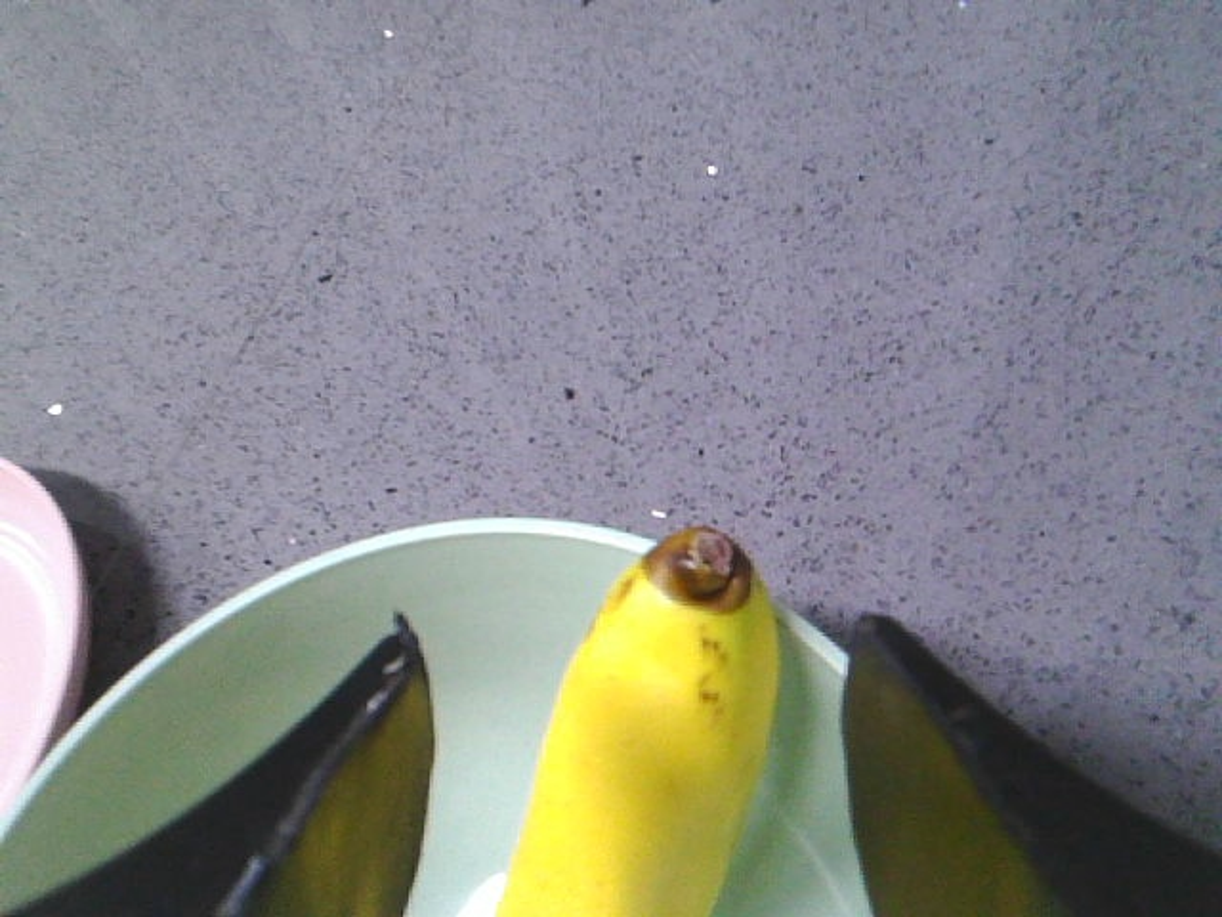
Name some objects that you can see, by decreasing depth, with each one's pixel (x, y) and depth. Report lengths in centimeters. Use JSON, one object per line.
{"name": "pink plate", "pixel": [42, 600], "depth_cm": 30.8}
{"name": "light green plate", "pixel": [499, 610], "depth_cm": 20.4}
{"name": "yellow toy banana", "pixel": [652, 759], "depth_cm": 15.7}

